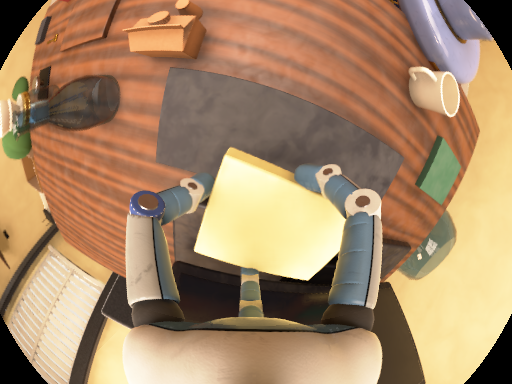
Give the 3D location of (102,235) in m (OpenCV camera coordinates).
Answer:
(-0.573, 0.162, 0.440)

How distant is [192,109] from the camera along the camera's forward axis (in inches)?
9.58

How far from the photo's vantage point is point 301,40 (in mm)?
196

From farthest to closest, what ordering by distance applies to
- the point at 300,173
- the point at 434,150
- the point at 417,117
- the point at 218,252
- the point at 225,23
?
the point at 434,150 → the point at 417,117 → the point at 225,23 → the point at 218,252 → the point at 300,173

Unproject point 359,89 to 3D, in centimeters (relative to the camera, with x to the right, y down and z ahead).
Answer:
(18.9, -18.7, 23.2)

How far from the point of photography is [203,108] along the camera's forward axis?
243 mm

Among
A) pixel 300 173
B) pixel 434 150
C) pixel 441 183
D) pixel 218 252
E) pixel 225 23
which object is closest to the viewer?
pixel 300 173

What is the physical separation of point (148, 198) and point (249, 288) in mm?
113

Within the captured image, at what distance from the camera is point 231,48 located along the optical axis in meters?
0.21

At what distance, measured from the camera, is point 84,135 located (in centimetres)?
26.0

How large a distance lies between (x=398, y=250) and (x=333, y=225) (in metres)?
0.53

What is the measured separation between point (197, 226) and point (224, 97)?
254 mm

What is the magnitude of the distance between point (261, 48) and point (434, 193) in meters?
0.59

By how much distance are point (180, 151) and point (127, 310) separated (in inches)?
44.57

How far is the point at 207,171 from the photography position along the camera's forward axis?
0.30 meters

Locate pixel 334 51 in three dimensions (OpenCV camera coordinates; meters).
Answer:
(0.135, -0.242, 0.201)

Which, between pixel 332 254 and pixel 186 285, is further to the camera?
pixel 186 285

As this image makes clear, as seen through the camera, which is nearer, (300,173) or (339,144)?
(300,173)

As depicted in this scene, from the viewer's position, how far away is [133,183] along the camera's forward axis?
0.33m

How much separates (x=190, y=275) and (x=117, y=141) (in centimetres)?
33.4

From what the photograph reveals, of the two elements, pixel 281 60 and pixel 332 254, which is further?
pixel 281 60

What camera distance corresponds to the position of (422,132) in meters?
0.26

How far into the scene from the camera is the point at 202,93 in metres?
0.23
